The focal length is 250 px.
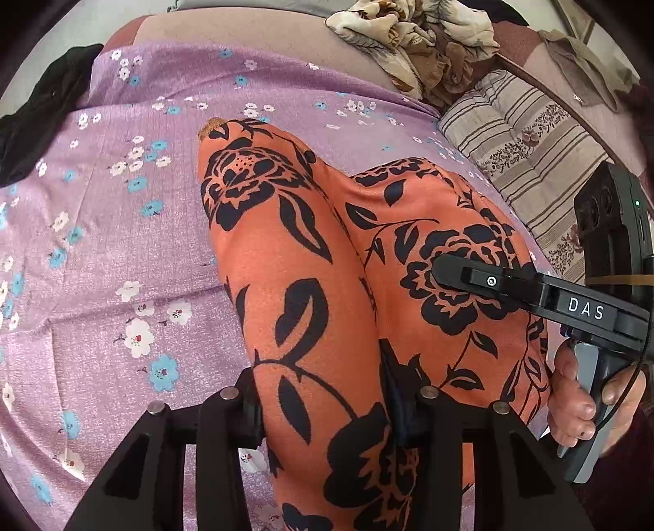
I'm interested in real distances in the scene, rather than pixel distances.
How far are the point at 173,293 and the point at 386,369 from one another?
0.477 ft

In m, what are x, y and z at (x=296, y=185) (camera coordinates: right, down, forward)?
(-0.014, -0.045, 0.112)

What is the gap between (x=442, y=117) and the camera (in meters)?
0.562

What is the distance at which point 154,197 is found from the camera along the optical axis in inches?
7.31

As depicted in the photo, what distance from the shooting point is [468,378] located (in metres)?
0.118

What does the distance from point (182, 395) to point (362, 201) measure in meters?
0.174

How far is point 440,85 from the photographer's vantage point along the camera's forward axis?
454mm

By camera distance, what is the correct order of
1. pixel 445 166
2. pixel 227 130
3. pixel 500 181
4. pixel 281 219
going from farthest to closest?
1. pixel 500 181
2. pixel 445 166
3. pixel 227 130
4. pixel 281 219

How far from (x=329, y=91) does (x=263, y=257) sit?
46.3 centimetres

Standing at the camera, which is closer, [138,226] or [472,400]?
[472,400]

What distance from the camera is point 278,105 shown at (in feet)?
1.098

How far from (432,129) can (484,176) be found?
193mm

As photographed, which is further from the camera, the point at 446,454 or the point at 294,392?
the point at 294,392

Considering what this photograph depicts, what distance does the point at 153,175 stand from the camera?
19.8 cm

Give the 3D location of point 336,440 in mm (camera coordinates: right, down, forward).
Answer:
(3, 49, 65)

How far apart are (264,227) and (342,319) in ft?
0.158

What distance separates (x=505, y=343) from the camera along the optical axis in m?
0.122

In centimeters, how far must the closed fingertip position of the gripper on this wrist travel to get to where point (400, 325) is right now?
4.3

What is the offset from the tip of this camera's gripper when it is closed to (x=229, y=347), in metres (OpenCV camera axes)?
(-0.061, 0.008, 0.017)

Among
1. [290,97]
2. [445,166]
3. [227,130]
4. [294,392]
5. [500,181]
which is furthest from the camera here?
[500,181]

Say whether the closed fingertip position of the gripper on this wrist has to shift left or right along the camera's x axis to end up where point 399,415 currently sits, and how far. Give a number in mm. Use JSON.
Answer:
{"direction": "right", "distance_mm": 24}

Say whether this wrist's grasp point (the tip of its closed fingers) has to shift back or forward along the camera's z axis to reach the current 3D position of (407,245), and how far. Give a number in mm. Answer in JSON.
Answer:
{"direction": "forward", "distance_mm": 21}

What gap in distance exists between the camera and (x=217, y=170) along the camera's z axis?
0.125m

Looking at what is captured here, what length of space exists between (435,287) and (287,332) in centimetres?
9.6

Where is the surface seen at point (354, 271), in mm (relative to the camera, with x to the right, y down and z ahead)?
(11, -4, 99)

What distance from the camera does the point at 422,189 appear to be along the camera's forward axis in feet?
0.516

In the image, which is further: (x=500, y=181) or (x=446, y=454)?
(x=500, y=181)
